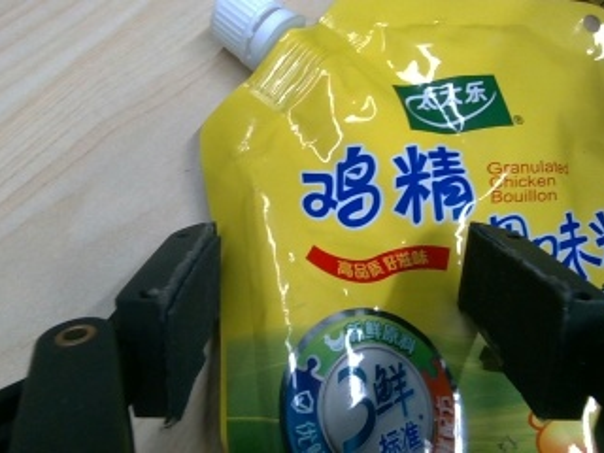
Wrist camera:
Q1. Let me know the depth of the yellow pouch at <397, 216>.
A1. roughly 10.4 centimetres

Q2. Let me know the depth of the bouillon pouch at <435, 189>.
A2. roughly 10.7 centimetres

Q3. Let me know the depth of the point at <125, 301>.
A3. roughly 6.3 centimetres

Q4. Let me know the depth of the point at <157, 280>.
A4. roughly 6.8 centimetres

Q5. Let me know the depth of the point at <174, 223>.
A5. roughly 11.4 centimetres

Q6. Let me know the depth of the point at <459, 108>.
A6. roughly 11.9 centimetres

